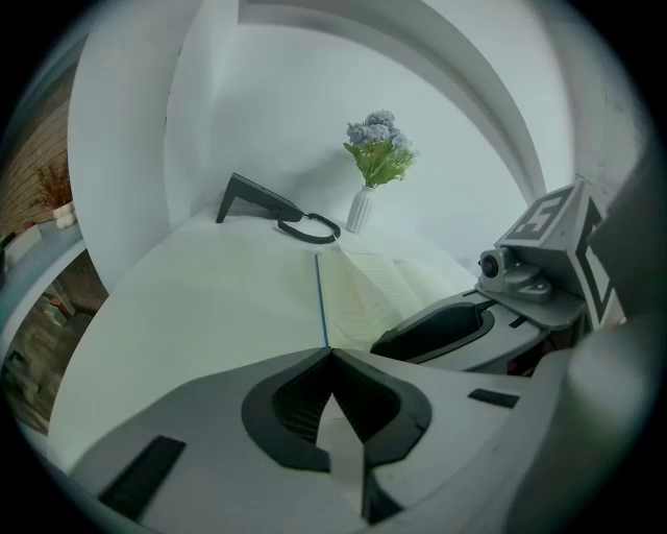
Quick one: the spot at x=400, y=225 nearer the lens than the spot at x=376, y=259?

No.

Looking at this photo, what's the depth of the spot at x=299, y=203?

About 18.0 inches.

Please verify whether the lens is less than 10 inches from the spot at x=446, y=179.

No.

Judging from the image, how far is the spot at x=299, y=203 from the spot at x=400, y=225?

About 16.1 inches.

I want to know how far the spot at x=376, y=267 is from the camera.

About 11.6 inches.

